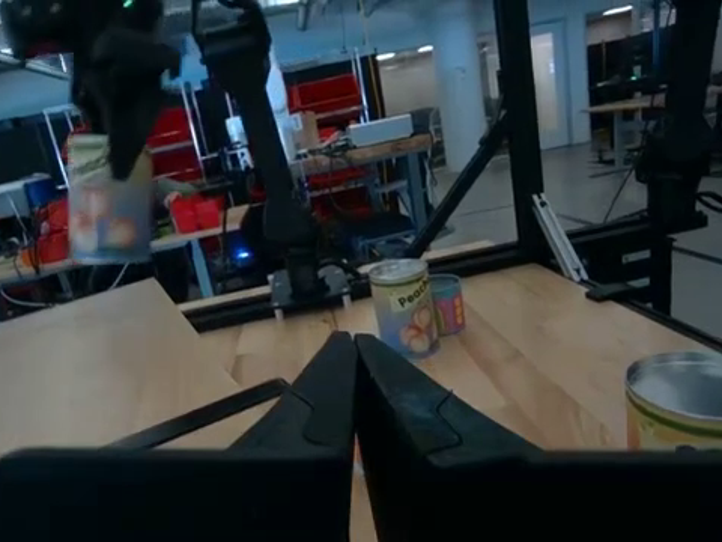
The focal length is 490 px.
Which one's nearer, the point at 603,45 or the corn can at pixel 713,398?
corn can at pixel 713,398
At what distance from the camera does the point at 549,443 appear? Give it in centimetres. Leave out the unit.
39.3
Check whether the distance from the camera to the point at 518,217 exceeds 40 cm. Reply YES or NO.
YES
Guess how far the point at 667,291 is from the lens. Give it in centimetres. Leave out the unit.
81.9
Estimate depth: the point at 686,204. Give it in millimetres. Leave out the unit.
815
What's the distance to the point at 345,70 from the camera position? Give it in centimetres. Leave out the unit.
422.7
